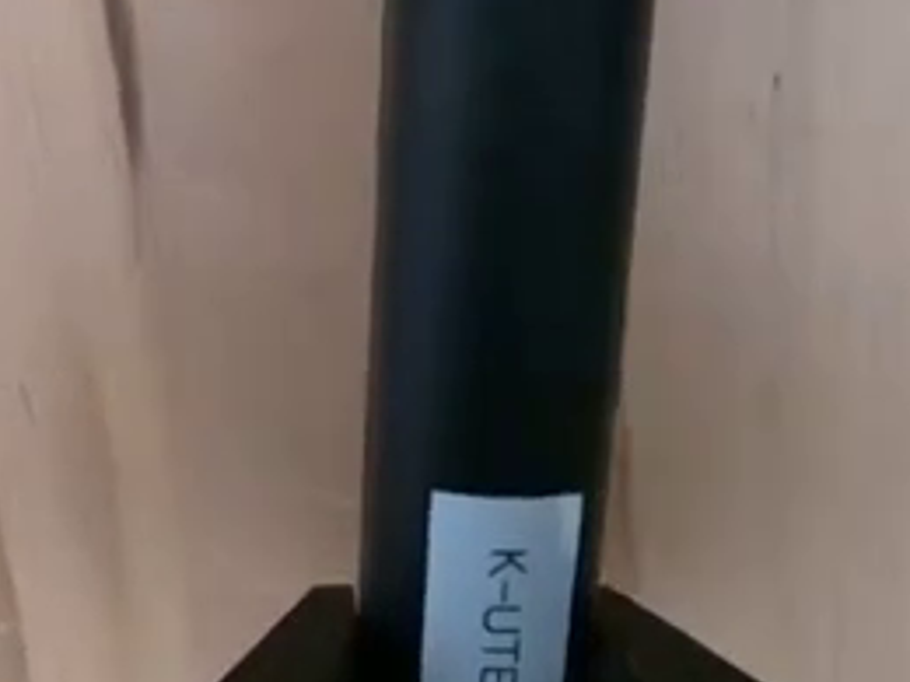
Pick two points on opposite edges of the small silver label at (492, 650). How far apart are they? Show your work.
Actual span ≈ 1.2 cm
Edge pixels: (421, 647), (565, 655)
Apparent span = √((565 − 421)² + (655 − 647)²) = 144 px
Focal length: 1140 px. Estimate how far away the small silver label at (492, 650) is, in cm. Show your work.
Depth = focal length × actual span / apparent span = 1140 × 1.2 / 144 = 9.5 cm
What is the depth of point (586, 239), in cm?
8.6
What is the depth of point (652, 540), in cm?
12.0
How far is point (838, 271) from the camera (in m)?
0.110
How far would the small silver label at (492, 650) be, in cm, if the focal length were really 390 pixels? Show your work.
Depth = focal length × actual span / apparent span = 390 × 1.2 / 144 = 3.2 cm
